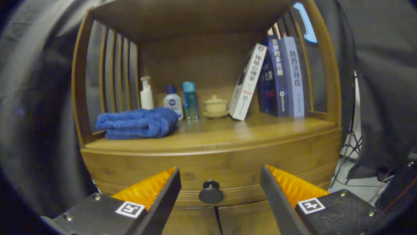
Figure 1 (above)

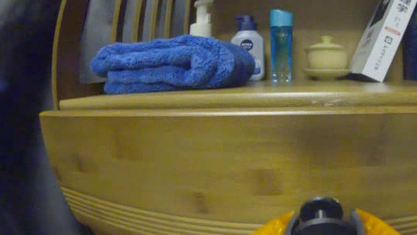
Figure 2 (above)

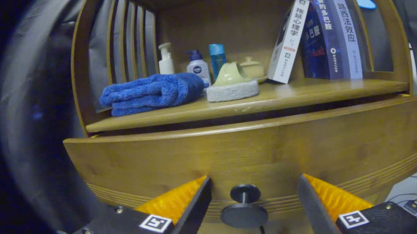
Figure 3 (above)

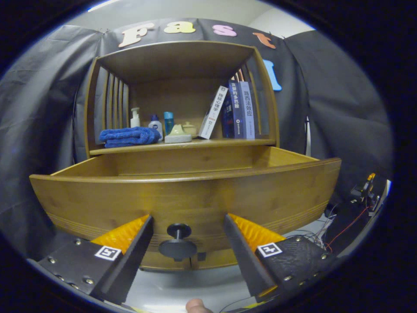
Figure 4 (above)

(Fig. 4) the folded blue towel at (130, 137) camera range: 0.362 m
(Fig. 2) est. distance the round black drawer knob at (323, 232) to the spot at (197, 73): 0.188 m
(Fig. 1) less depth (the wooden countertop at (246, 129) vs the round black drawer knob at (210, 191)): The round black drawer knob
